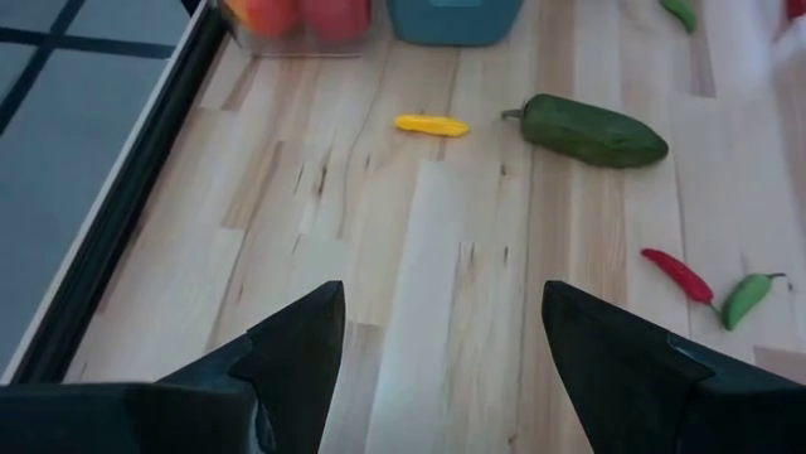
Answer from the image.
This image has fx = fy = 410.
**Shifting the gripper to the camera's right: is that moving closer to the green chilli at x=753, y=288?**
yes

**Nudging the green chilli at x=753, y=288 sideways with fingers on its left side in the camera's view: toward the gripper or away from the gripper?**
away from the gripper

